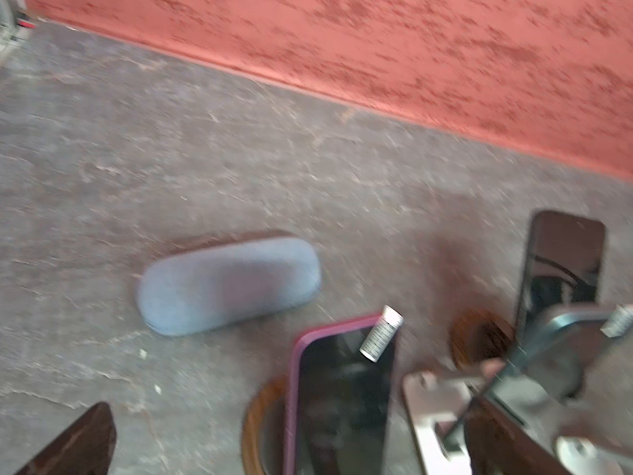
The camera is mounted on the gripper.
<question>In the approach direction, what's the distance between the fingertips and the phone at pixel <340, 384>, in cm? A rough figure will do. Spell it out.</question>
<answer>Eight centimetres</answer>
<question>Relative to the hand, does the phone at pixel <340, 384> fall on the left or right?</question>
<answer>Right</answer>
